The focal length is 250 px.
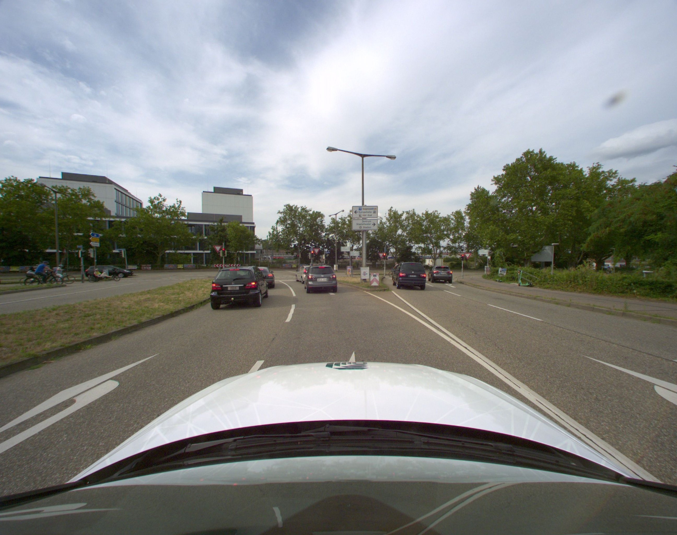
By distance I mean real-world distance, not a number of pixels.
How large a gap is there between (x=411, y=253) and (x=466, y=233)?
16551 mm

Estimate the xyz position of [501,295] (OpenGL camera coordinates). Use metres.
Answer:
(8.49, -1.58, -13.62)

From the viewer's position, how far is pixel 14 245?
3512 cm

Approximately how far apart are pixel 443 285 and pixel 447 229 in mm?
52841

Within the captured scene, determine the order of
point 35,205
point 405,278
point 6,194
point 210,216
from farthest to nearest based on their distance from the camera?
point 210,216
point 35,205
point 6,194
point 405,278

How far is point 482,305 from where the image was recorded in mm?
9901

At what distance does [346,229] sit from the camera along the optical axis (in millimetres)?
53844

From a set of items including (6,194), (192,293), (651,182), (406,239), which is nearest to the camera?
(651,182)

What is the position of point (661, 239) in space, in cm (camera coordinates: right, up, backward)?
(1235, 101, -984)

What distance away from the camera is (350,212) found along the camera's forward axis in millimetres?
18821

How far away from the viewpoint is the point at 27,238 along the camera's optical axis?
36570 mm

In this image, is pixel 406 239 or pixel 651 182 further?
pixel 406 239

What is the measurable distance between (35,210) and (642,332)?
198ft

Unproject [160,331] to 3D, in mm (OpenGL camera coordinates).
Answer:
(-4689, -1658, -6494)

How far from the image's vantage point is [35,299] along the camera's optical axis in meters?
12.3

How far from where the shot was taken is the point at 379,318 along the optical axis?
7448 millimetres

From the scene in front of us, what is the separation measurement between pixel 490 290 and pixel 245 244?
43.3m

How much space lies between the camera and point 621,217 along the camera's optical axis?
32.7ft

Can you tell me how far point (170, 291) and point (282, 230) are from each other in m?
37.8

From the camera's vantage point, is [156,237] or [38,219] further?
[156,237]

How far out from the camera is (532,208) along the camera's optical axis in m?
41.2

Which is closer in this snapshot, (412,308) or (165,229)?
(412,308)

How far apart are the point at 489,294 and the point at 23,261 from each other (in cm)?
6054
